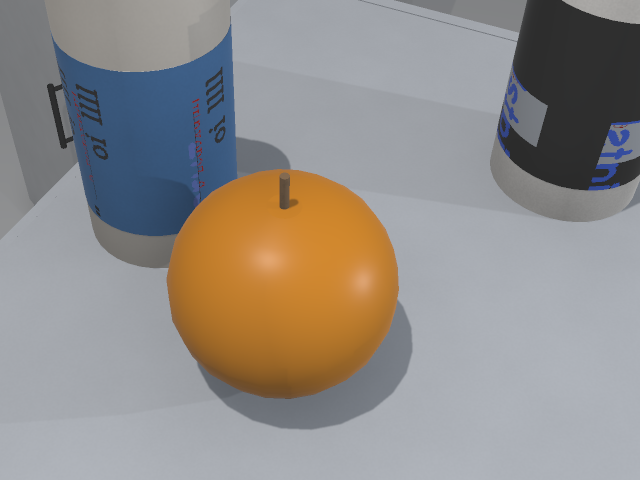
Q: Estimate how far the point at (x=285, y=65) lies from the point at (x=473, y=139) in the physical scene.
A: About 86 mm.
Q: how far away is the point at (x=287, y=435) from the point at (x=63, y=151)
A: About 1497 mm.
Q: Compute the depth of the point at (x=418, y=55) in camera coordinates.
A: About 370 mm.
